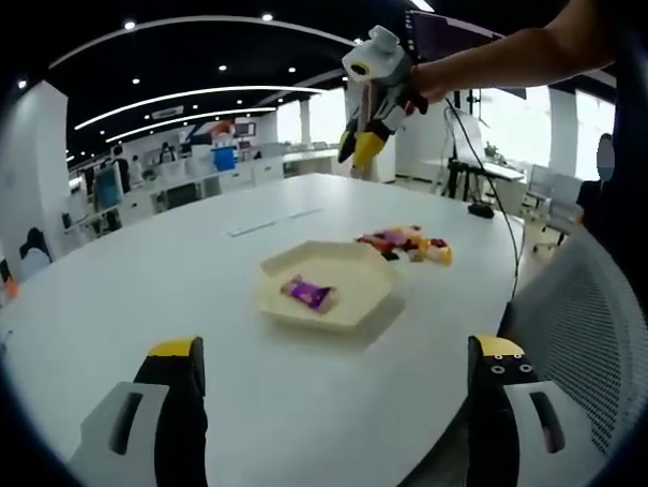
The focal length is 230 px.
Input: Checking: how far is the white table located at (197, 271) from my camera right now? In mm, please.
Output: 407mm, roughly.
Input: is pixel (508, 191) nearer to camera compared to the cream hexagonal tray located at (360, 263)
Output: no
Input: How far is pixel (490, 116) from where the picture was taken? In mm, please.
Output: 2921mm from the camera.
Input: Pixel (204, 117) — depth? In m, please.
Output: 5.265m, roughly.
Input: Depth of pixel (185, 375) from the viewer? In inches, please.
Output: Close to 2.6in.
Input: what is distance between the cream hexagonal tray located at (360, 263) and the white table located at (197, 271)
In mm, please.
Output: My estimate is 323mm.
